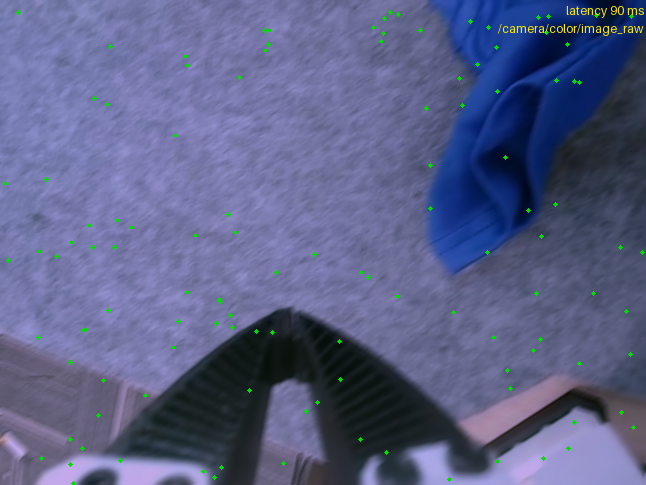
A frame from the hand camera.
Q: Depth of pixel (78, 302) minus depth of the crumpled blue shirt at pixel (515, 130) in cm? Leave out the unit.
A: 8.9
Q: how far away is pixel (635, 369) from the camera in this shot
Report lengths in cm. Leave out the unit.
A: 19.6
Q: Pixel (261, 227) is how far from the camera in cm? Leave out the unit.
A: 22.0
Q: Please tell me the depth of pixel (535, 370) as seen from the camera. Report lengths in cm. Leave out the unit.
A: 20.4
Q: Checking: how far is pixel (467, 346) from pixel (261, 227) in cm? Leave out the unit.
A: 11.1
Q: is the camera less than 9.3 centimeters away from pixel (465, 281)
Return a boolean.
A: false
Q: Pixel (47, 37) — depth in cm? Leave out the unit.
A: 22.0
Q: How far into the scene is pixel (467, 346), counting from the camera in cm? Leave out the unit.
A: 21.1
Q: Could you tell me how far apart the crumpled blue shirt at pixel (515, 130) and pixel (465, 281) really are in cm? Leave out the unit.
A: 7.2
